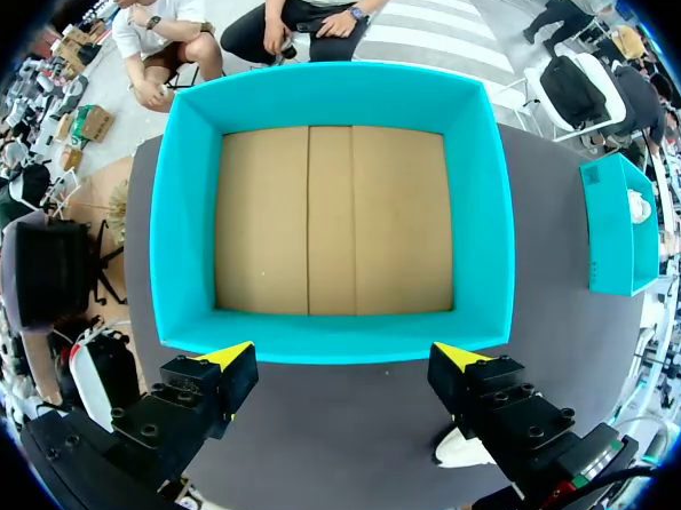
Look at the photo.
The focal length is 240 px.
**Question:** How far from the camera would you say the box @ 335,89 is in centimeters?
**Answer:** Roughly 24.0 centimeters.

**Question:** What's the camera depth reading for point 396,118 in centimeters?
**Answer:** 30.3 centimeters or so.

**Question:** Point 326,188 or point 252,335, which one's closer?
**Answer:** That would be point 252,335.

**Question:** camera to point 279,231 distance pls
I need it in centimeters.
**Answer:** Approximately 33.1 centimeters.

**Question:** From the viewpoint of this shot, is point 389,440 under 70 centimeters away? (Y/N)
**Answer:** Y

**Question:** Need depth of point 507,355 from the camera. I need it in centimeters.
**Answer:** Around 33.7 centimeters.

